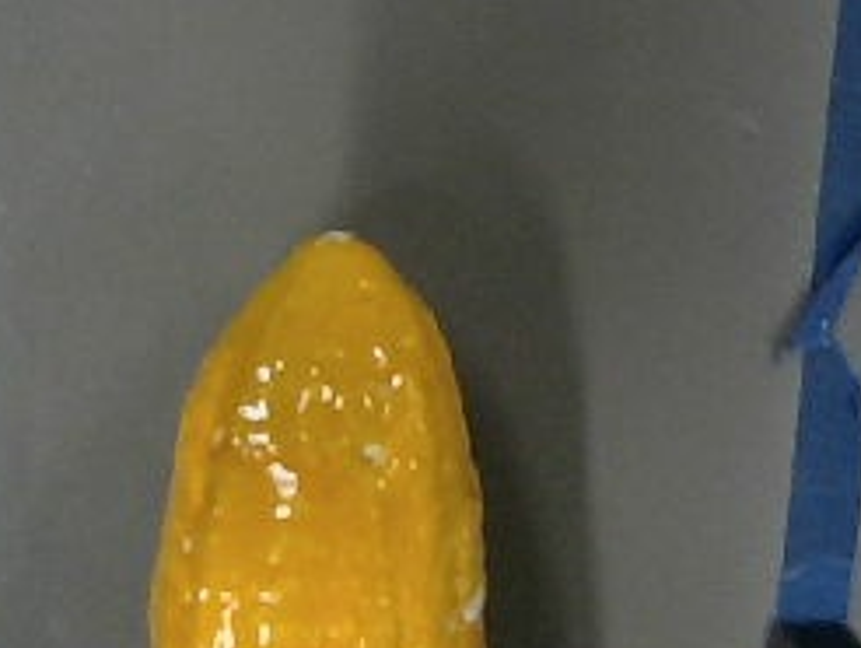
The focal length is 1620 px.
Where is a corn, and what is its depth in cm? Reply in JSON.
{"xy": [320, 586], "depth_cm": 18.5}
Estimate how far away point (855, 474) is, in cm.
21.7
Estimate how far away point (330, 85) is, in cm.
21.0
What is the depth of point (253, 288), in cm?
21.3
